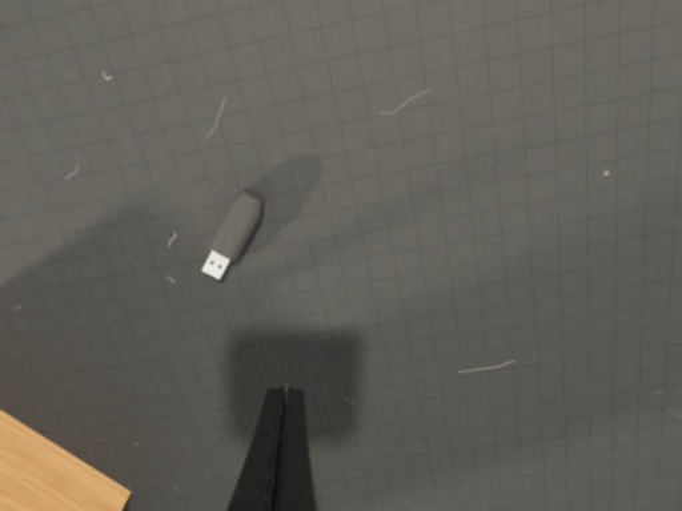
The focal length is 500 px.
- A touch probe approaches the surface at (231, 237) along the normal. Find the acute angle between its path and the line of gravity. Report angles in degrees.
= 1
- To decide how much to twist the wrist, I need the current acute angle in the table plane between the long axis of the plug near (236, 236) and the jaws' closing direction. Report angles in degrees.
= 62
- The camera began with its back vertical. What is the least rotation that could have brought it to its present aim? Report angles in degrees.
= 66
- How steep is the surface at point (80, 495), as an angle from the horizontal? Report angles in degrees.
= 90
